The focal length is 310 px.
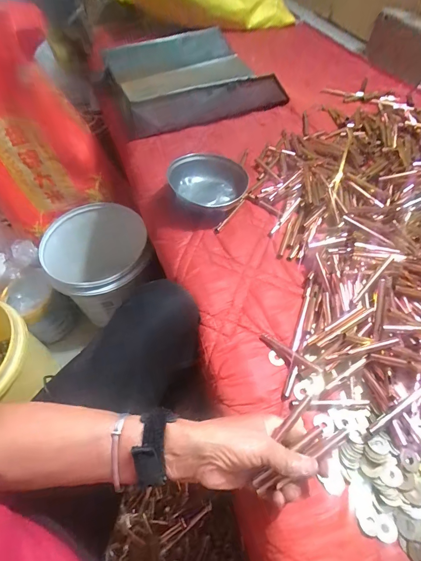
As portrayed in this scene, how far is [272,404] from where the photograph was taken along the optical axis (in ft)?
1.236

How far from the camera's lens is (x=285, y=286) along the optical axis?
47.5 cm

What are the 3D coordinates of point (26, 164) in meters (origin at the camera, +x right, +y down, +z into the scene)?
(-0.439, -0.278, 0.739)

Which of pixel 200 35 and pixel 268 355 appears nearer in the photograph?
pixel 268 355

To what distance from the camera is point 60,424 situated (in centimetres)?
29.7

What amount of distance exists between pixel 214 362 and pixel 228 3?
37.25 inches

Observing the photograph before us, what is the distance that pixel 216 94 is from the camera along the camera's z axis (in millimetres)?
673

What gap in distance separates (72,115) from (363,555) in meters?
0.990

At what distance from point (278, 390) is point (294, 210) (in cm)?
31.5

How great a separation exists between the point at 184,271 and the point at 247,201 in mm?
181

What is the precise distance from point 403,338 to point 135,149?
683mm

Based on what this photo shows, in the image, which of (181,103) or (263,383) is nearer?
(263,383)

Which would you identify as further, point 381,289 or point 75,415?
point 381,289

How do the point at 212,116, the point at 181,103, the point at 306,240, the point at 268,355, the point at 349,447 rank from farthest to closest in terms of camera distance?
the point at 212,116 > the point at 181,103 > the point at 306,240 > the point at 268,355 > the point at 349,447

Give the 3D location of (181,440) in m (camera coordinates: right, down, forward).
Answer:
(-0.026, 0.146, 0.282)

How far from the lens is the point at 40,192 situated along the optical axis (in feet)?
2.693

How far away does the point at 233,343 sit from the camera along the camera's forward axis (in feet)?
1.383

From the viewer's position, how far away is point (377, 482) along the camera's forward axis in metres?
0.327

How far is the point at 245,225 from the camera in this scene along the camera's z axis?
54.0 centimetres

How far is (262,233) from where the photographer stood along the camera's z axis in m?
0.529

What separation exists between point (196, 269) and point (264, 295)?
112 millimetres

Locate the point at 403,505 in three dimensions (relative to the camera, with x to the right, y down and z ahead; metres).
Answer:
(0.197, 0.229, 0.314)

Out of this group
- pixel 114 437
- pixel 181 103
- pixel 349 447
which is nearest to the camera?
pixel 114 437
